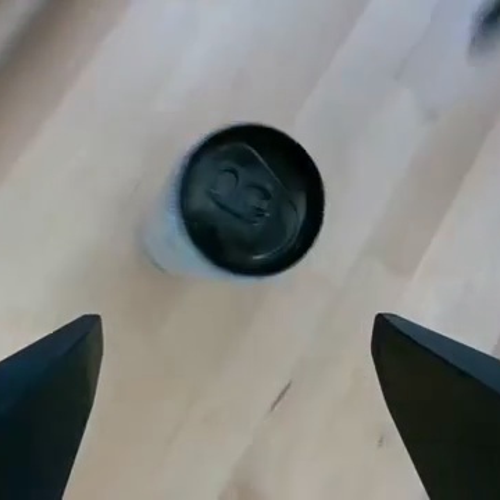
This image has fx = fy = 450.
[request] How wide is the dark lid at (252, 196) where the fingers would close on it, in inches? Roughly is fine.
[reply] Probably around 2 inches.
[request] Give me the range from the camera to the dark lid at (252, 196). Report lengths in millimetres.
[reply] 157 millimetres.
